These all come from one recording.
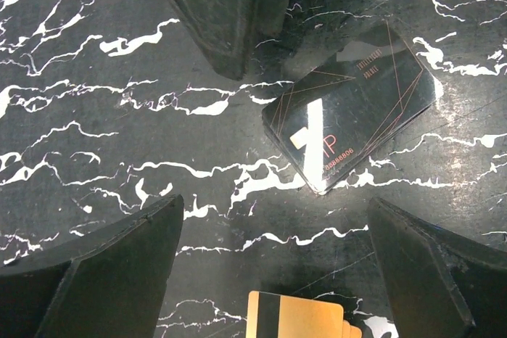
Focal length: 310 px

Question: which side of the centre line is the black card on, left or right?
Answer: right

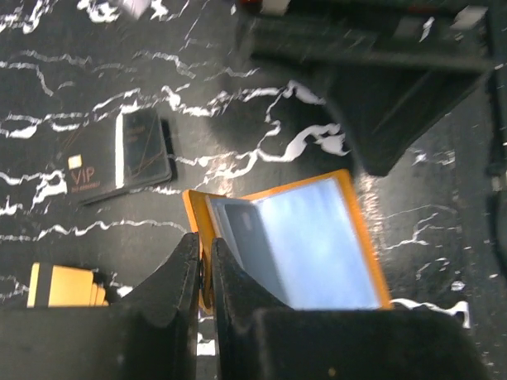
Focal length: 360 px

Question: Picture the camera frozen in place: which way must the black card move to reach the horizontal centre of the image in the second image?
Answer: right

